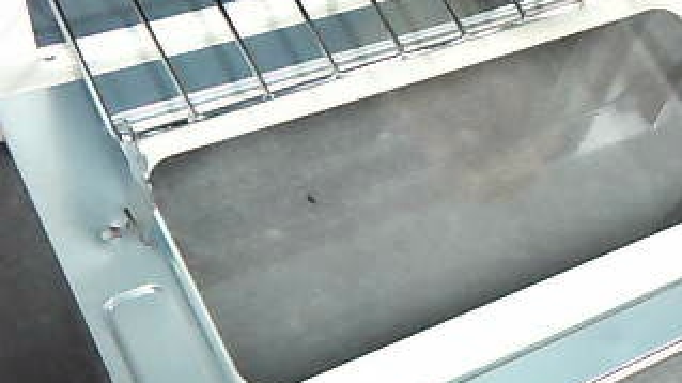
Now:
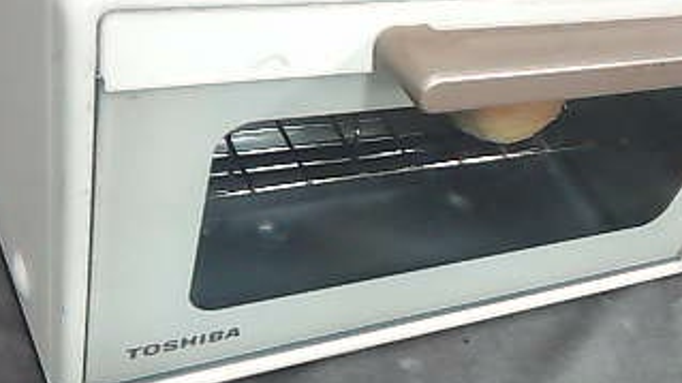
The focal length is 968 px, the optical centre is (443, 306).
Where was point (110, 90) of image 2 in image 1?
out of view
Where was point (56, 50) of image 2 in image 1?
out of view
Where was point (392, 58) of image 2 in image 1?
out of view
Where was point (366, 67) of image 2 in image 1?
out of view
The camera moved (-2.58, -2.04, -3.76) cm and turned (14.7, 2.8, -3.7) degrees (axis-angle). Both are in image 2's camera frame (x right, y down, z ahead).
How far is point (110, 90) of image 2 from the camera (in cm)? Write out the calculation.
Match in image 1: out of view, so can't triangulate
Depth by eye ≈ 24.2 cm
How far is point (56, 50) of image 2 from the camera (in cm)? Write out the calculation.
Match in image 1: out of view, so can't triangulate
Depth by eye ≈ 23.5 cm
